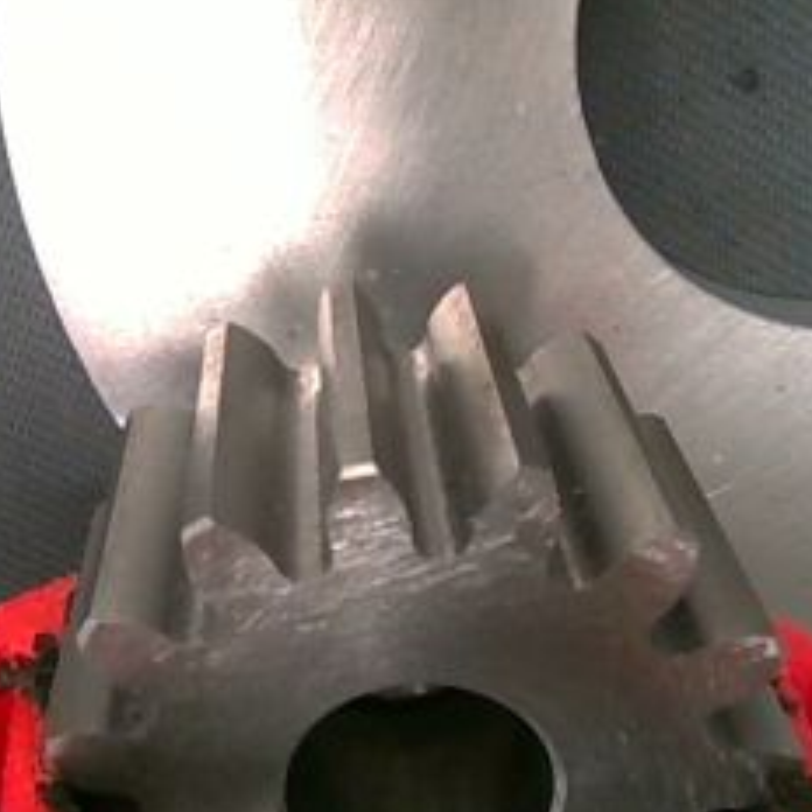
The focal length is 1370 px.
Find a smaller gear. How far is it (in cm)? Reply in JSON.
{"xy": [390, 785], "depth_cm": 8.2}
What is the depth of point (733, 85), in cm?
11.2
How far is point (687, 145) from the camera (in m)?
0.113
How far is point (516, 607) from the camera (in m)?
0.072
